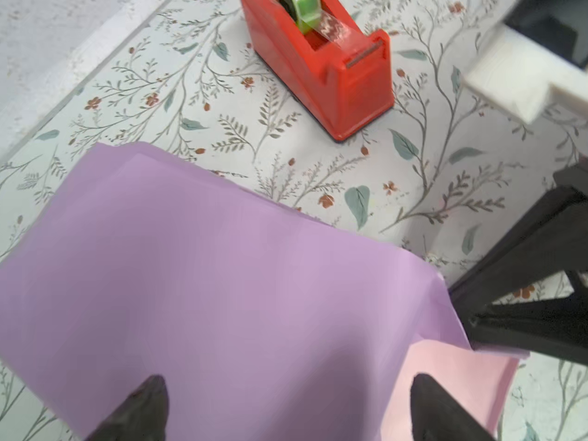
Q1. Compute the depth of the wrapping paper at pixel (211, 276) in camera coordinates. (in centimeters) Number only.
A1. 15.2

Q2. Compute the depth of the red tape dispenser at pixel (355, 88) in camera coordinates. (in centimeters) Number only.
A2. 21.7

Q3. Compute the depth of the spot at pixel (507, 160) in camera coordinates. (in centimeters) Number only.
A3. 21.8

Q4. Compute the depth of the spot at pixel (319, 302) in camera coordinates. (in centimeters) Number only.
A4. 13.6

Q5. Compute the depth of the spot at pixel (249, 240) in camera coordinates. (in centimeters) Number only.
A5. 15.4

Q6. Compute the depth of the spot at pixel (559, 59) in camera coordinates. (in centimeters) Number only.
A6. 10.0

